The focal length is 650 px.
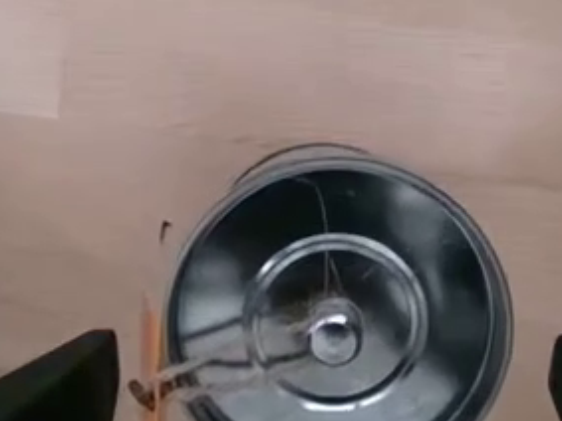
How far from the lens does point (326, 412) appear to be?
5.54 inches

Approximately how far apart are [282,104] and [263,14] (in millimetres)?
29

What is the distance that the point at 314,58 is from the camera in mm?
217

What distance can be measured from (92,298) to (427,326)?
13.6 cm

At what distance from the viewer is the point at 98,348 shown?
9.3cm

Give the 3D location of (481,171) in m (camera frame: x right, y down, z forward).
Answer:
(0.068, -0.013, 0.220)

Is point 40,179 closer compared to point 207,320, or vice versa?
point 207,320

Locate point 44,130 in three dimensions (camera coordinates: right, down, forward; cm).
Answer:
(-8.1, -2.7, 22.3)

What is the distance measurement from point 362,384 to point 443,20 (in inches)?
5.11

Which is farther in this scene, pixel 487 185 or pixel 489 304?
pixel 487 185

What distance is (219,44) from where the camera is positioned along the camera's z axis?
0.218 meters

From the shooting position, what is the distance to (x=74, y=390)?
0.276ft

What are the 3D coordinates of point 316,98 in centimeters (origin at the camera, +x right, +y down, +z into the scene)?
(1.2, -3.7, 21.9)

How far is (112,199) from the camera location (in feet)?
0.738

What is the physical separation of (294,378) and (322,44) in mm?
120

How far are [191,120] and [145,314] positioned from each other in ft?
0.228

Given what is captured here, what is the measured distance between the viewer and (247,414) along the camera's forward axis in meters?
0.140

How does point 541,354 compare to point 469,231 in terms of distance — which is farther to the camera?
point 541,354

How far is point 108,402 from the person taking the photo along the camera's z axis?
0.318ft

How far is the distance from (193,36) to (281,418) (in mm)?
132

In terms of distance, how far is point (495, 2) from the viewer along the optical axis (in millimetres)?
213
